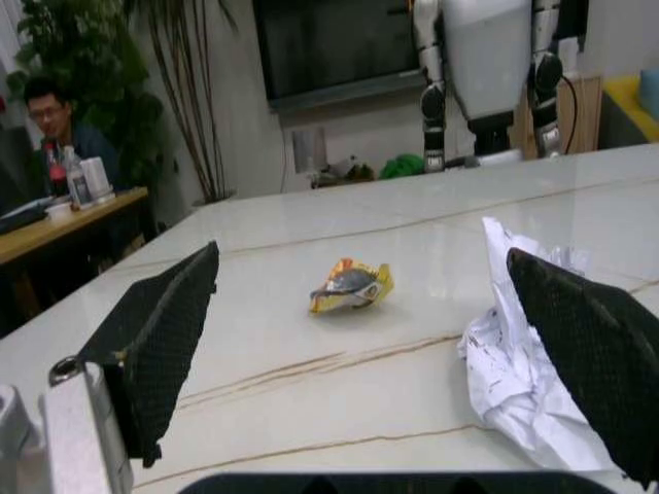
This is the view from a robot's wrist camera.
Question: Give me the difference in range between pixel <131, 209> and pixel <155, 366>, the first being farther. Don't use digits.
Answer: One hundred fifty-six centimetres.

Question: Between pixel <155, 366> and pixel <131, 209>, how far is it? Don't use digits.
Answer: One hundred eighty-two centimetres.

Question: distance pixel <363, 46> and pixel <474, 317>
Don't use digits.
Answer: Two hundred three centimetres.

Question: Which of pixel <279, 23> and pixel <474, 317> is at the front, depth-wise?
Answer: Pixel <474, 317>.

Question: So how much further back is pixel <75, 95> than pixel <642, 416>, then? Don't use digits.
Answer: One hundred ninety-three centimetres.

